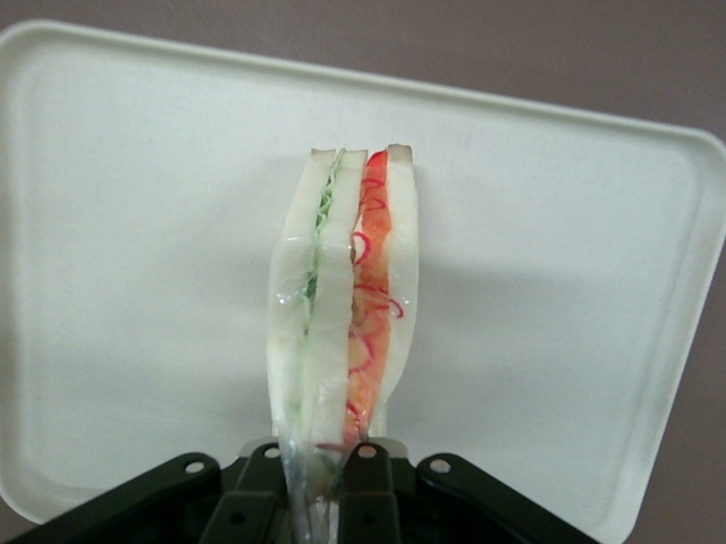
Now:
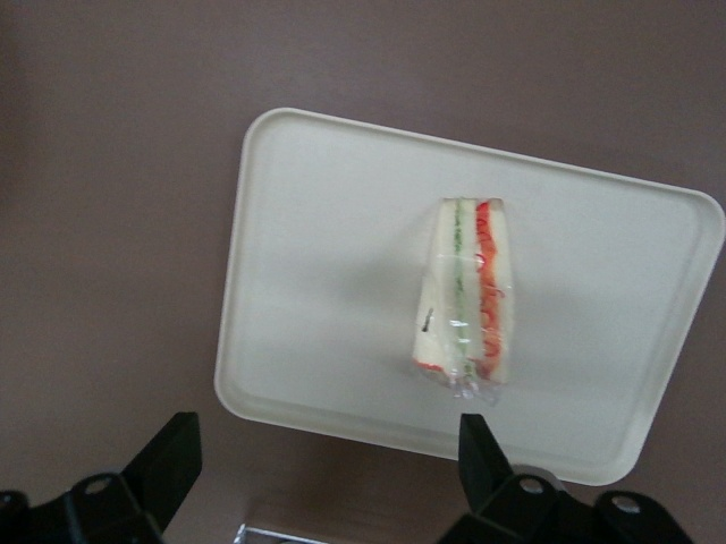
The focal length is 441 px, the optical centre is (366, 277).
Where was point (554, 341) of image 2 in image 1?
[507, 366]
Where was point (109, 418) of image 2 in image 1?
out of view
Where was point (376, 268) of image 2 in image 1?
[230, 276]
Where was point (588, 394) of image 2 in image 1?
[560, 437]
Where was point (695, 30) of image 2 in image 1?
out of view
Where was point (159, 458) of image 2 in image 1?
on the gripper
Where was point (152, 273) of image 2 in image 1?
out of view
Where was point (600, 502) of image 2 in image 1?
on the gripper
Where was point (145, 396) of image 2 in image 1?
out of view
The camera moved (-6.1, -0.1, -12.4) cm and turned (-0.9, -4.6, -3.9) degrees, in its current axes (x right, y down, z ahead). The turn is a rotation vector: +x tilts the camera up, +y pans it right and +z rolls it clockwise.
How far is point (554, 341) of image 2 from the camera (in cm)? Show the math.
In image 1: (507, 366)
Lens distortion: small
With the camera's turn undone = (507, 366) rotated by (0.9, 4.6, 3.9) degrees = (540, 372)
Parallax in y = 372 - 341 = 31 px
Pixels from centre = 372 - 277 = 95 px
Depth = (focal length * move down - pixels from centre * move ahead) / parallax = (441 * (-0.1) - 95 * (-12.4)) / 31 = (-44.1 - (-1178)) / 31 = 1133.9 / 31 = 36.6 cm
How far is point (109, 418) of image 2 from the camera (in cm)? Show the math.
In image 1: out of view, so can't triangulate
Estimated depth ~ 41.0 cm
